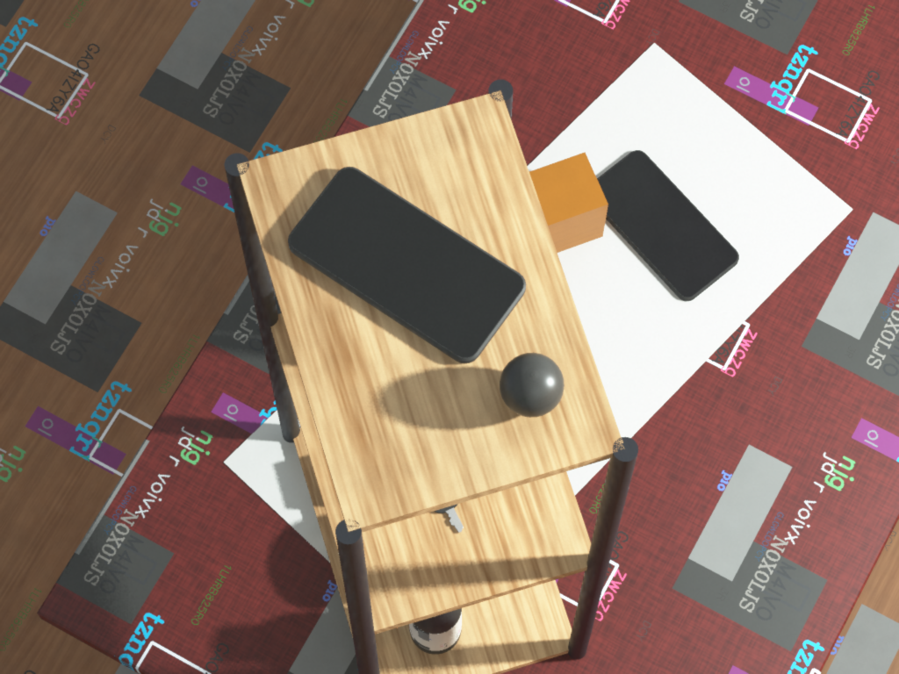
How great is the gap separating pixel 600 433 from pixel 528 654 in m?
0.617

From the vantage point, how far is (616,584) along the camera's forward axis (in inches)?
87.06

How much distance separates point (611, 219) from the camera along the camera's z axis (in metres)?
2.322

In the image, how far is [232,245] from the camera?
3181mm

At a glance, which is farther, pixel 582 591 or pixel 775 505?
pixel 775 505

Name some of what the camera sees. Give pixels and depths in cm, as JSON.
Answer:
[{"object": "phone", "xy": [407, 264], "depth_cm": 163.2}]

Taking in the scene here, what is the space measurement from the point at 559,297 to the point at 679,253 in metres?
0.694

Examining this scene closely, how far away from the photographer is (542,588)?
219.6 cm

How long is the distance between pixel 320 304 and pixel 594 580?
0.401 meters

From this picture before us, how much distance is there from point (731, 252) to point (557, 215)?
0.606ft

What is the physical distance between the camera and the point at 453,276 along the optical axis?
163.0 cm

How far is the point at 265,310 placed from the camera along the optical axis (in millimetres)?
1916

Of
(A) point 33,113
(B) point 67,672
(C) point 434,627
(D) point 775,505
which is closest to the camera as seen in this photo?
(C) point 434,627

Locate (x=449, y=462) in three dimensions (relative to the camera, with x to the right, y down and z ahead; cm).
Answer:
(0.0, 8.3, 159.4)

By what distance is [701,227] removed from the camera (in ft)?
7.608

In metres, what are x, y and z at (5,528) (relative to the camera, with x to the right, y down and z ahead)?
(-0.562, 0.243, 3.051)

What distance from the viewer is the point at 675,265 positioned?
2306 mm
